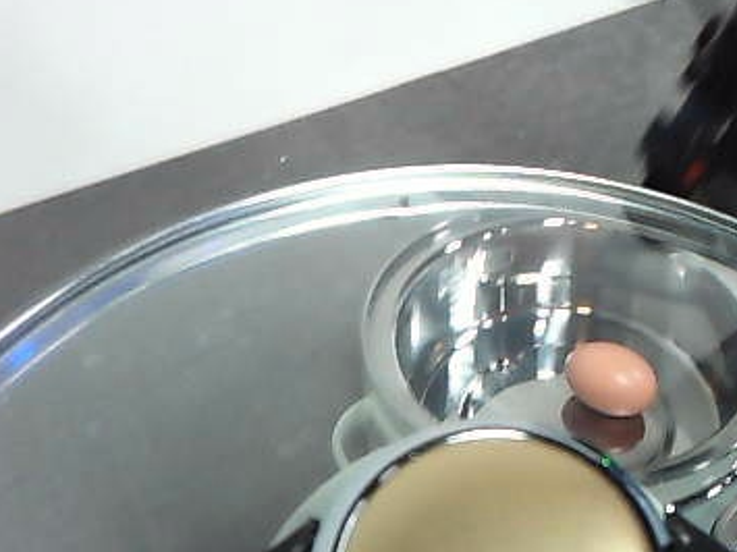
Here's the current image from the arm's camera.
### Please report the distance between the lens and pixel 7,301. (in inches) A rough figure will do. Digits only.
30

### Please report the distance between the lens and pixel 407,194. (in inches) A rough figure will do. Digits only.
9

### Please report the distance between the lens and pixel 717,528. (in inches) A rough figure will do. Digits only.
14

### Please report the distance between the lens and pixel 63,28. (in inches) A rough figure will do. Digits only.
31

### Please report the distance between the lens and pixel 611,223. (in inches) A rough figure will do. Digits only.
9

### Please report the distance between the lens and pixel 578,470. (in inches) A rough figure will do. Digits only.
4

